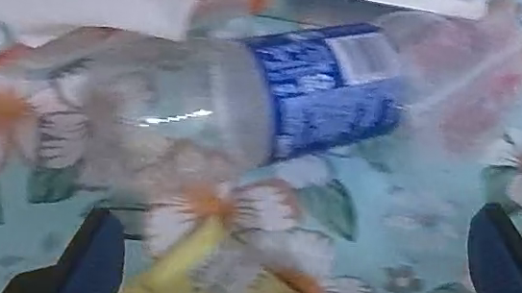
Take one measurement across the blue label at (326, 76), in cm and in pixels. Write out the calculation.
True span ≈ 5.4 cm
Edges: (316, 30), (341, 144)
Span in pixels = √((341 - 316)² + (144 - 30)²) = 117 px
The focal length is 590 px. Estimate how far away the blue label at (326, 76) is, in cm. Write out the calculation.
Depth = focal length × true span / span in pixels = 590 × 5.4 / 117 = 27.2 cm
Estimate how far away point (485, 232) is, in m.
0.11
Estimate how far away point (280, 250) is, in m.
0.26
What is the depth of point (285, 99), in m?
0.25
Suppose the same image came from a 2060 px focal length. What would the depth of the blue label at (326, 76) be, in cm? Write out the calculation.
Depth = focal length × true span / span in pixels = 2060 × 5.4 / 117 = 95.1 cm
